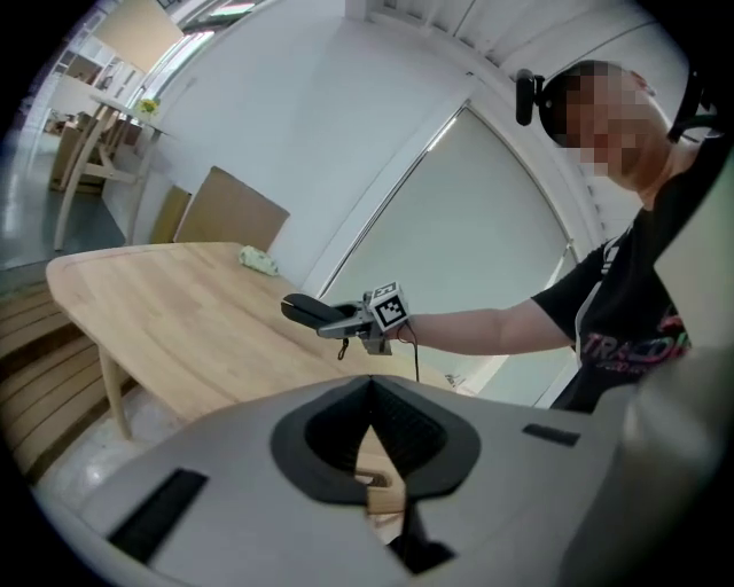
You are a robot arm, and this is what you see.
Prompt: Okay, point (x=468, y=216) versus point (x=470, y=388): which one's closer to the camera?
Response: point (x=468, y=216)

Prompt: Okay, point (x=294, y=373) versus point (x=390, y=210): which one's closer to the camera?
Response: point (x=294, y=373)

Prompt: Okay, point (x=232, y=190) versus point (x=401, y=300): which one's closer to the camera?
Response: point (x=401, y=300)

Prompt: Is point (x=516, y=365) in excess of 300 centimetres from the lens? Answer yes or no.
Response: No.

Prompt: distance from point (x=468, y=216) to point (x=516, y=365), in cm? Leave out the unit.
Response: 144.1

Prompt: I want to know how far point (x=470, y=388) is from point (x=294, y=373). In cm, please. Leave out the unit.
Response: 163.5

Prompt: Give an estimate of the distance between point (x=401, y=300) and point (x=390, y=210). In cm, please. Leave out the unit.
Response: 80.7

